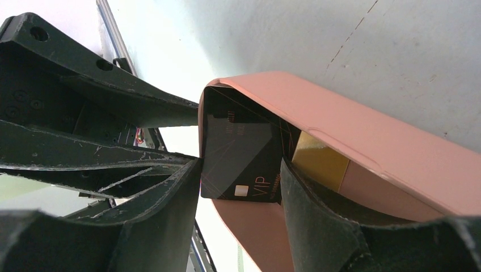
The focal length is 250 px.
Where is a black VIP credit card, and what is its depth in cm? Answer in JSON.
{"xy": [239, 152], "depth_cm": 14.6}
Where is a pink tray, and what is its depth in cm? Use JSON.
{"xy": [368, 136], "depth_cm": 8.1}
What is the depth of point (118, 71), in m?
0.151
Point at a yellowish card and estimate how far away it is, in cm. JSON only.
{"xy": [320, 161], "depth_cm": 12.0}
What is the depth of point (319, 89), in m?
0.117
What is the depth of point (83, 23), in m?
0.619
